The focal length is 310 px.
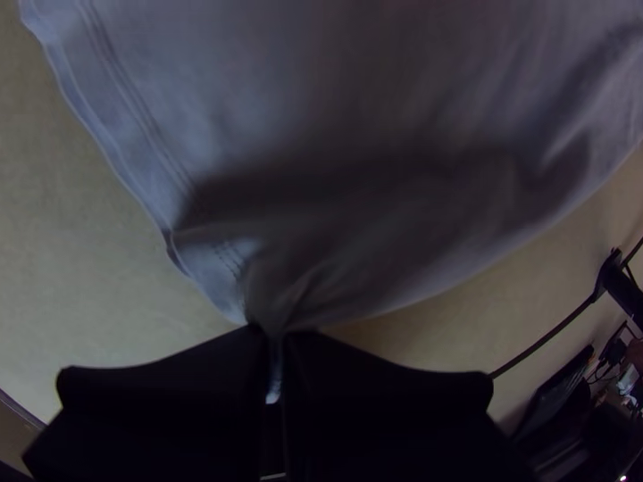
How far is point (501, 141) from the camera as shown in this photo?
126 mm

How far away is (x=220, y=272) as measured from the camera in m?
0.121

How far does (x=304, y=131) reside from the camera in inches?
4.27

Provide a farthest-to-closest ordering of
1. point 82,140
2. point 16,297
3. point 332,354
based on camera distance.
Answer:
1. point 16,297
2. point 82,140
3. point 332,354

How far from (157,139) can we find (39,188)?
0.068 meters

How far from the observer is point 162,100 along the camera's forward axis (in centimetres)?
9.1

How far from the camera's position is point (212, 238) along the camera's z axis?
115 millimetres

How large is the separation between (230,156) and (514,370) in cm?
30.3

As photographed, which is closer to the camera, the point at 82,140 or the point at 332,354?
the point at 332,354

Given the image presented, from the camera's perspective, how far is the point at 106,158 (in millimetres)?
97

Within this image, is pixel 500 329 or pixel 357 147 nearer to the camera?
pixel 357 147

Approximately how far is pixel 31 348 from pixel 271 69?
0.761 ft

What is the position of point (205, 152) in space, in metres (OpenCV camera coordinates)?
(-0.041, -0.033, 0.104)

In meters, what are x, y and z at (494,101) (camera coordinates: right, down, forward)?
(0.082, -0.063, 0.116)

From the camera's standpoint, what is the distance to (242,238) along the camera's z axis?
116 millimetres

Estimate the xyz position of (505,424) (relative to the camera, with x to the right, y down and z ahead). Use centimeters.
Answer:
(27.1, 25.1, 32.0)

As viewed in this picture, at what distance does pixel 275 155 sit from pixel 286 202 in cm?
1.9

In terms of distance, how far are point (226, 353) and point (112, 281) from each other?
9.7cm

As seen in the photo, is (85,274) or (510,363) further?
(510,363)

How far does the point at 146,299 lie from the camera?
0.430 feet

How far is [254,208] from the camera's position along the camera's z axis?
117 mm

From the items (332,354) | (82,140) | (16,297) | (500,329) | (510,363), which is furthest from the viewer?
(510,363)

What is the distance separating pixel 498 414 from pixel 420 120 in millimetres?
364
